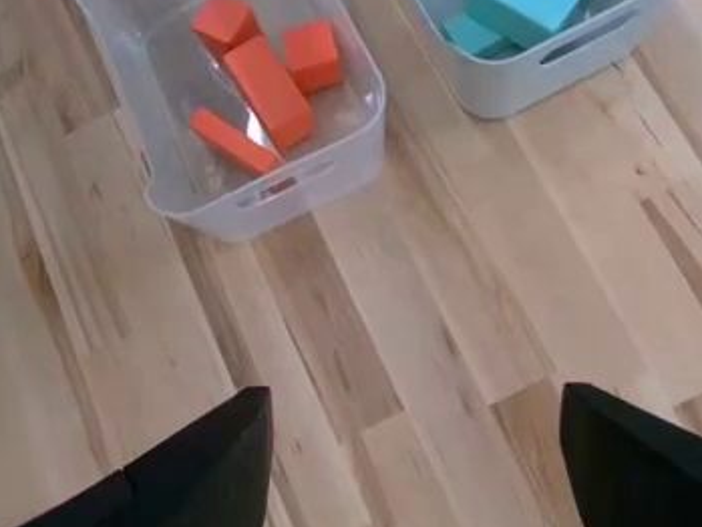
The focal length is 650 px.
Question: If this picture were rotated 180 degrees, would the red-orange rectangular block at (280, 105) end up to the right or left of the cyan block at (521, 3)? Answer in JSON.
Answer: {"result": "right"}

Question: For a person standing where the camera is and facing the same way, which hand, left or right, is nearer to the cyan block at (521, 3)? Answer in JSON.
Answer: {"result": "right"}

